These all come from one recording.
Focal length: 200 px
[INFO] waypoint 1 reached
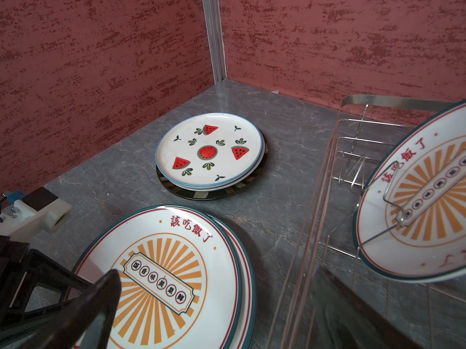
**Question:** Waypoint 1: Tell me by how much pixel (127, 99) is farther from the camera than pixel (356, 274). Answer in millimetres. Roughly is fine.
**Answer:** ~264 mm

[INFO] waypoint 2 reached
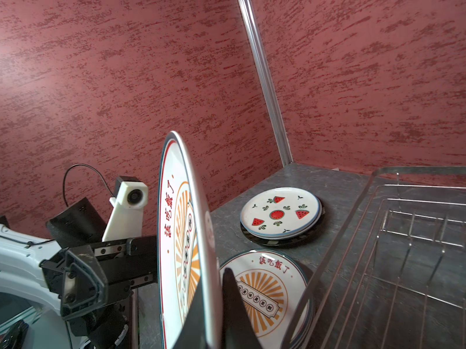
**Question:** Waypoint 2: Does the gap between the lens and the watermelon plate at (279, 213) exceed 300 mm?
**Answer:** Yes

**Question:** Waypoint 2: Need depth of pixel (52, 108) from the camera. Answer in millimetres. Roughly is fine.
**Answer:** ~516 mm

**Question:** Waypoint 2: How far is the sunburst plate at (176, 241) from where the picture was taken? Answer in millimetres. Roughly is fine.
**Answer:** ~184 mm

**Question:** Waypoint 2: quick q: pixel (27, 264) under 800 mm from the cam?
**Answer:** Yes

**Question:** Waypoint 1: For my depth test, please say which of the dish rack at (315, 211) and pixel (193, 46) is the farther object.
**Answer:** Pixel (193, 46)

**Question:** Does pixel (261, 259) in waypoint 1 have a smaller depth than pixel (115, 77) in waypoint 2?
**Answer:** Yes

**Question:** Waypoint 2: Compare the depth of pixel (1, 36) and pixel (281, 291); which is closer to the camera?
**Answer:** Pixel (281, 291)

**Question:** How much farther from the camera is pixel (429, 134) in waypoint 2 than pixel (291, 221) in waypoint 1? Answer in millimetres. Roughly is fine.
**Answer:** 183 mm

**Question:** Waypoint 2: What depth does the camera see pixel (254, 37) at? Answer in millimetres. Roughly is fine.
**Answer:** ~761 mm

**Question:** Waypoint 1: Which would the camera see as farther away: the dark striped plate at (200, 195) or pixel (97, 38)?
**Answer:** Pixel (97, 38)

